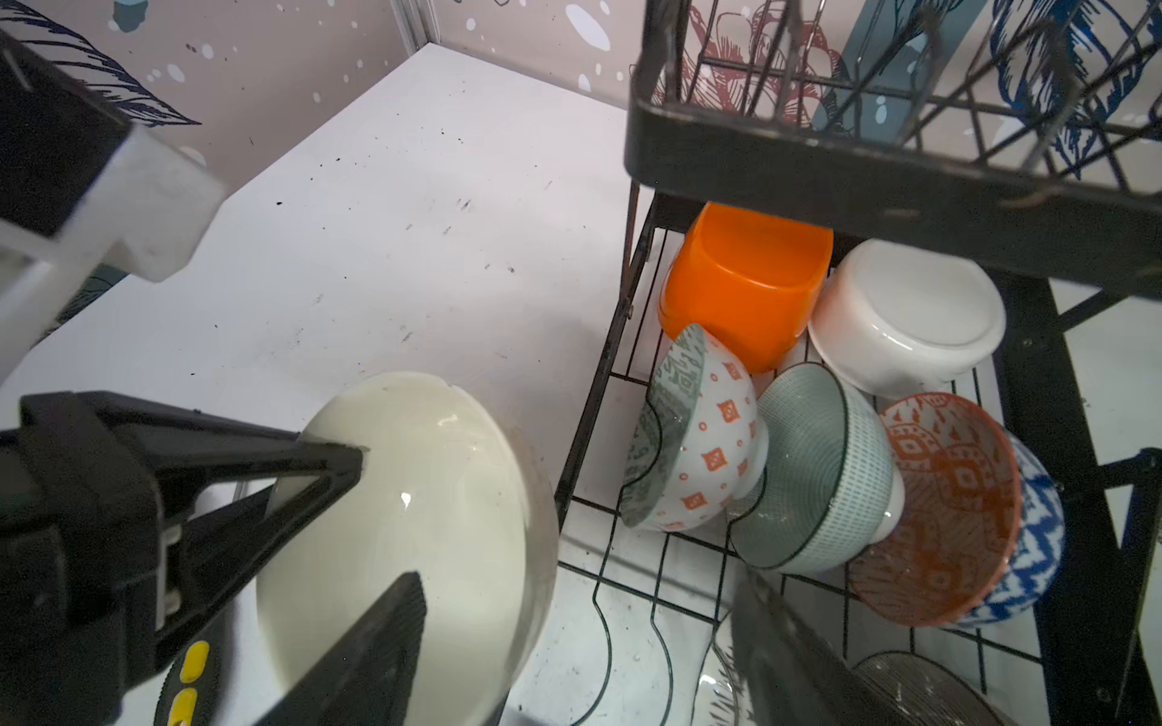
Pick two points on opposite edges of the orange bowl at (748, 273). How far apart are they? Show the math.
True span ≈ 9.0 cm
Edge pixels: (677, 256), (811, 310)
Apparent span = √((811 − 677)² + (310 − 256)²) = 144 px
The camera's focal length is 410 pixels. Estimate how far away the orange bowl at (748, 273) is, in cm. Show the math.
Distance from the camera = focal length × true span / apparent span = 410 × 9.0 / 144 = 25.6 cm
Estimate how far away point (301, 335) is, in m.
0.36
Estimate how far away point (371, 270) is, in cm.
39.1
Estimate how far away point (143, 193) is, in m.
0.10
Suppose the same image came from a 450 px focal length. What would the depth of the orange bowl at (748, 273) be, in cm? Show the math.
Distance from the camera = focal length × true span / apparent span = 450 × 9.0 / 144 = 28.1 cm
